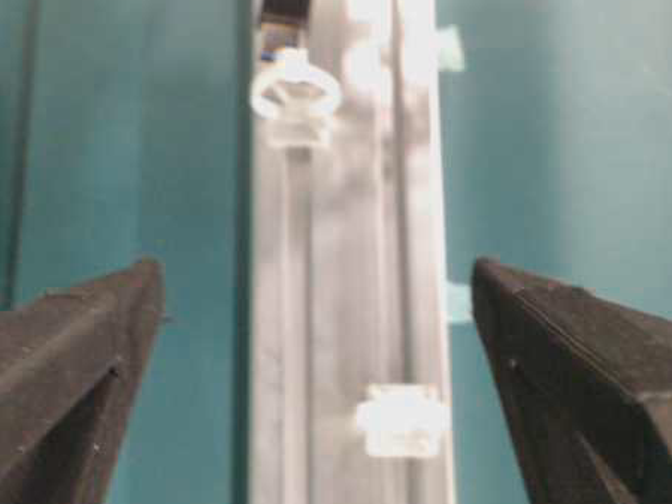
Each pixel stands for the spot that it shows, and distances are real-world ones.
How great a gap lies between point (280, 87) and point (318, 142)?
0.027 meters

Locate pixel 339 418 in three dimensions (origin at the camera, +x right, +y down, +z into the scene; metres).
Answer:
(0.001, 0.050, 0.288)

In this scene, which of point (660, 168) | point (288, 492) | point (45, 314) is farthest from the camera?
point (660, 168)

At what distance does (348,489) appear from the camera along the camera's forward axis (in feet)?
0.929

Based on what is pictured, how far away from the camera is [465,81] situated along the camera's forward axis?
0.334 m

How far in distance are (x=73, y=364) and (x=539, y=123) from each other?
0.246 meters

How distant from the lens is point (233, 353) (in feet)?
1.031

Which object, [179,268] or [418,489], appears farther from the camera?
[179,268]

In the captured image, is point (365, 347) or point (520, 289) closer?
point (520, 289)

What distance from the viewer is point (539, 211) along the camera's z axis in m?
0.320

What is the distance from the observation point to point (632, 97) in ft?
1.079

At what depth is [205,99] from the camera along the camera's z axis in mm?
338

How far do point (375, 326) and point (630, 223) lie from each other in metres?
0.095

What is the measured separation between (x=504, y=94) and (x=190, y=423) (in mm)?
155

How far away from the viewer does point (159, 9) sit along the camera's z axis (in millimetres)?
348

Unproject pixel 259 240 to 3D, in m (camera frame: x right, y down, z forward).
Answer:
(-0.024, -0.004, 0.302)

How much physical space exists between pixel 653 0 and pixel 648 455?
0.947 feet

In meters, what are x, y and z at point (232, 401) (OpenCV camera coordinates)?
(-0.034, 0.049, 0.310)

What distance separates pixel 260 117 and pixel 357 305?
0.256 feet

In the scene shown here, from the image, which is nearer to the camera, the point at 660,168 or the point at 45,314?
the point at 45,314

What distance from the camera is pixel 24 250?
328 mm

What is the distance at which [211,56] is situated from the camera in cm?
34.2

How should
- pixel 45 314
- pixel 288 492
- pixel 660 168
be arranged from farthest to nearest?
pixel 660 168, pixel 288 492, pixel 45 314
